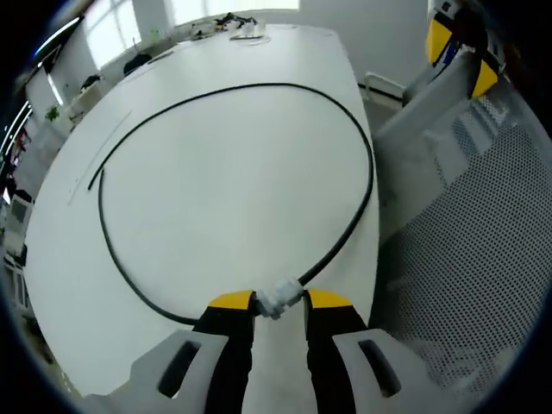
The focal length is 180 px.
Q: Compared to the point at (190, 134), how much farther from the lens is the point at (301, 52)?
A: 20.9 cm
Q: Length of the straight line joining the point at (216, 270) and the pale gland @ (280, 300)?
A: 9.2 cm
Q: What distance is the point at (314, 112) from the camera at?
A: 27.2 cm
